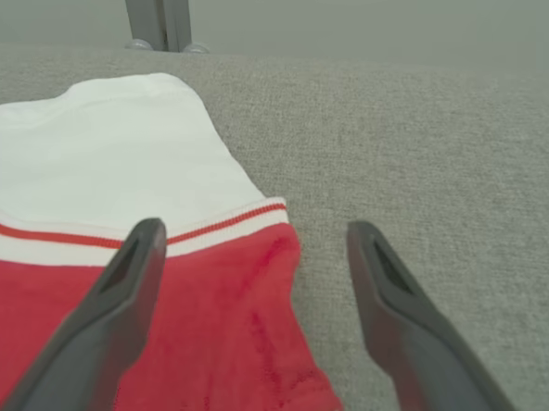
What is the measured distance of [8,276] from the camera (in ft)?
0.464

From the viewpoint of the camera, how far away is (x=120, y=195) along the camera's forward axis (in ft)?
0.557

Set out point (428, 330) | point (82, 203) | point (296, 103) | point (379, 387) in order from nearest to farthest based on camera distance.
point (428, 330) < point (379, 387) < point (82, 203) < point (296, 103)

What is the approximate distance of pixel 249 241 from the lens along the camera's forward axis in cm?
15.1

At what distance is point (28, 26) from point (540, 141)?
58.2cm

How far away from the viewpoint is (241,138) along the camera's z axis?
0.210 m

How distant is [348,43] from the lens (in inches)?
21.54

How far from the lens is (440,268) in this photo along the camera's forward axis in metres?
0.154

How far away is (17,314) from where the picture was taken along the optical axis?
0.132 metres

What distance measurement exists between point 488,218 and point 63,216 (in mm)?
155

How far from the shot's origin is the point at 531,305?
0.475 ft

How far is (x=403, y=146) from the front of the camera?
0.207m

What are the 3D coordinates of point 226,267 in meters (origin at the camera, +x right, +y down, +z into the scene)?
(-0.015, 0.020, 0.143)

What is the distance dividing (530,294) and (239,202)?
9.9 cm

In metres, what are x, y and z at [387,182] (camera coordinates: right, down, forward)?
(0.044, -0.009, 0.186)

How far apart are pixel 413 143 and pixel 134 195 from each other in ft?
0.407

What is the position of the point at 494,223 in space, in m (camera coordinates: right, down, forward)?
(0.079, 0.006, 0.170)

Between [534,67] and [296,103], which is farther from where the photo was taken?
[534,67]

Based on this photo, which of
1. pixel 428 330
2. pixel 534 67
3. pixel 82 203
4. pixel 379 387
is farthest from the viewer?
pixel 534 67

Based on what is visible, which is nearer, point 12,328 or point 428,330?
point 428,330

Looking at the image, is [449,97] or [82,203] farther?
[449,97]

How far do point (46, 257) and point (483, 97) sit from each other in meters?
0.224

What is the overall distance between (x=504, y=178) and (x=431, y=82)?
9.6 centimetres
